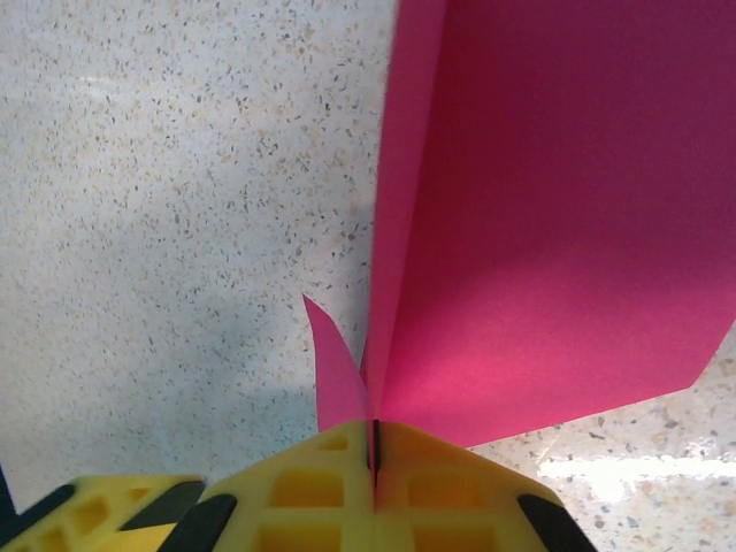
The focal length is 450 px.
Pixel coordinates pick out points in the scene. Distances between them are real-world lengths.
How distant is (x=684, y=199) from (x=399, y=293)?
0.09 metres

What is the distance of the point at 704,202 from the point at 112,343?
0.33m

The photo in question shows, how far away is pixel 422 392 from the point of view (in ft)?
0.53

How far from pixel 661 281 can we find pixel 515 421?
0.211 ft

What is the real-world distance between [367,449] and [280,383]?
148 mm

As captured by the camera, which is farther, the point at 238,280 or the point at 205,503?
the point at 238,280

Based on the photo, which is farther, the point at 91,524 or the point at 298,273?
the point at 298,273

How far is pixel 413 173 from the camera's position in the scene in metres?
0.15

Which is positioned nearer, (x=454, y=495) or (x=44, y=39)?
(x=454, y=495)

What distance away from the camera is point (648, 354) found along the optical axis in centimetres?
12.5

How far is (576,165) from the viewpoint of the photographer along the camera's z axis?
0.12 metres

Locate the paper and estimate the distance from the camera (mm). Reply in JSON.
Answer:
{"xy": [541, 230], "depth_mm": 127}

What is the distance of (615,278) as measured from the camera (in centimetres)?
12.2

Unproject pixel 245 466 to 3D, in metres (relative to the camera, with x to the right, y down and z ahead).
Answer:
(-0.068, 0.102, 0.245)

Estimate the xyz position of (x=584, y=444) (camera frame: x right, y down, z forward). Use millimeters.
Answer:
(69, 52, 142)

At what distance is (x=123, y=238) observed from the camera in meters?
0.27

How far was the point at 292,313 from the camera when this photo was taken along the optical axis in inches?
7.99

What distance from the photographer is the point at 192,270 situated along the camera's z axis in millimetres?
238
